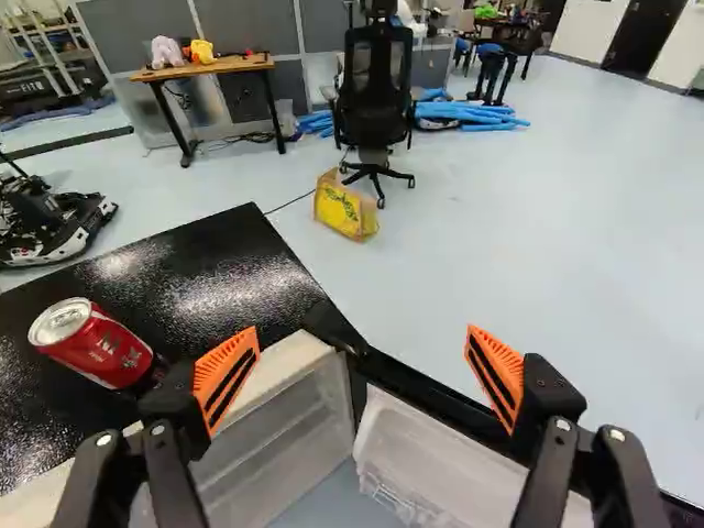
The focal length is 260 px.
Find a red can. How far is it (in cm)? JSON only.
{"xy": [98, 344], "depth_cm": 26.6}
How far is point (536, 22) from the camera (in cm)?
373.1
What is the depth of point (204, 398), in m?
0.119
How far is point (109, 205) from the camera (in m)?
1.859
